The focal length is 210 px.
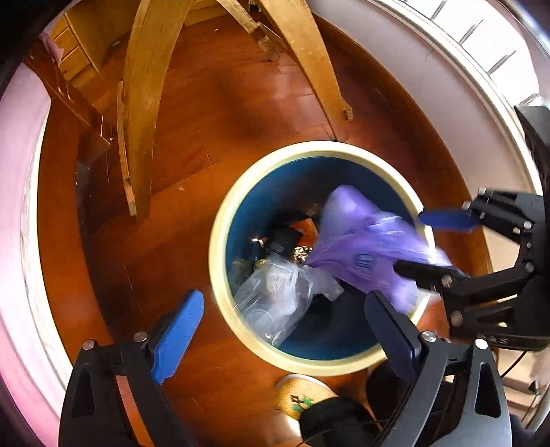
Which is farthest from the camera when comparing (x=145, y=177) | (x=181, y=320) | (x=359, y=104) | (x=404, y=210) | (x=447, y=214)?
(x=359, y=104)

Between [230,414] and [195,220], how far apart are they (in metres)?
0.476

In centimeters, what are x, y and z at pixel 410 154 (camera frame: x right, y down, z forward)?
(37.4, -24.2, 51.3)

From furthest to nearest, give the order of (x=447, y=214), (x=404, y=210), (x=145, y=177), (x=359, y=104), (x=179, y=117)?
(x=359, y=104)
(x=179, y=117)
(x=145, y=177)
(x=404, y=210)
(x=447, y=214)

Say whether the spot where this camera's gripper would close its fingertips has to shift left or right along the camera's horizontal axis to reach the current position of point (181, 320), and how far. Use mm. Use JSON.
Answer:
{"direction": "left", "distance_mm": 46}

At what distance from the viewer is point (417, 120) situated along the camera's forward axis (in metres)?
0.483

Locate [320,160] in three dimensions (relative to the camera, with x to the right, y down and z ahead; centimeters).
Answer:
(3.8, -7.9, 21.0)

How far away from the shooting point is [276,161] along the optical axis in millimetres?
180

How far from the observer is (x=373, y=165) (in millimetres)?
198

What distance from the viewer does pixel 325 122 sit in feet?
1.566

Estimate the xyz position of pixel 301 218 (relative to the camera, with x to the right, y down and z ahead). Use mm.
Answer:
(31, -33, 394)

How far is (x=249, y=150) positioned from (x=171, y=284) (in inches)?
13.15

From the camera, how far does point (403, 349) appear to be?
64 mm

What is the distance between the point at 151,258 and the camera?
0.384 metres

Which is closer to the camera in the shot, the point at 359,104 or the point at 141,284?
the point at 141,284

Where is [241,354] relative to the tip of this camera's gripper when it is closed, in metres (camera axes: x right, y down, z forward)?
(-0.094, 0.226, 0.275)

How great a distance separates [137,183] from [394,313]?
331 millimetres

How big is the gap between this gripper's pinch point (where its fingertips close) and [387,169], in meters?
0.166

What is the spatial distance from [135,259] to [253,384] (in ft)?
1.271

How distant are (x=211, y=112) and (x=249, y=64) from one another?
22.7 centimetres

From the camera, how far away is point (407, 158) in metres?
0.509

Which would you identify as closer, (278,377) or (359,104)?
(278,377)

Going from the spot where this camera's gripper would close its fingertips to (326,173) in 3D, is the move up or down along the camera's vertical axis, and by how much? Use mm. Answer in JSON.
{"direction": "up", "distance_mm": 110}

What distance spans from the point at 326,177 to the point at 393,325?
208 millimetres

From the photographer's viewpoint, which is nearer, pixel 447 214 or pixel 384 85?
pixel 447 214

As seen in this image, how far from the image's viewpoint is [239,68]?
0.470 metres

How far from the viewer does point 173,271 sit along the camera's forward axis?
1.281ft
